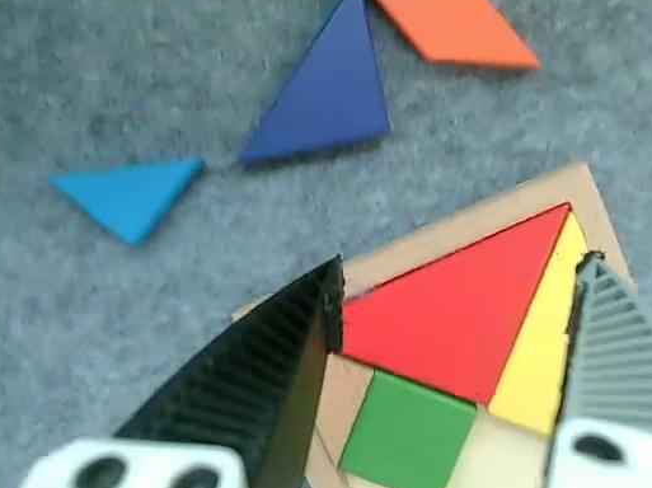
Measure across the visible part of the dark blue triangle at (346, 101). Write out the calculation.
Real size ≈ 3.4 cm
Edges: (296, 69), (388, 129)
Apparent size = √((388 - 296)² + (129 - 69)²) = 110 px
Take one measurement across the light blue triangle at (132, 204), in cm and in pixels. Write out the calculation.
Real size ≈ 2.4 cm
Edges: (128, 167), (137, 242)
Apparent size = √((137 - 128)² + (242 - 167)²) = 76 px
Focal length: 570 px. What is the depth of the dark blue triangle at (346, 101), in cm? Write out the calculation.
Depth = focal length · real size / apparent size = 570 · 3.4 / 110 = 17.6 cm
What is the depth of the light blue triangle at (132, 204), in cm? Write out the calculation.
Depth = focal length · real size / apparent size = 570 · 2.4 / 76 = 18.0 cm
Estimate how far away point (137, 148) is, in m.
0.187
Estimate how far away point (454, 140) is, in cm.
18.6
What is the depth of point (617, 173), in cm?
18.7
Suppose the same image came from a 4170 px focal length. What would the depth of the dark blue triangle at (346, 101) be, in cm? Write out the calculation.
Depth = focal length · real size / apparent size = 4170 · 3.4 / 110 = 128.9 cm
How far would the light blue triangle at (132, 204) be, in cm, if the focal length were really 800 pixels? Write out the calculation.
Depth = focal length · real size / apparent size = 800 · 2.4 / 76 = 25.3 cm
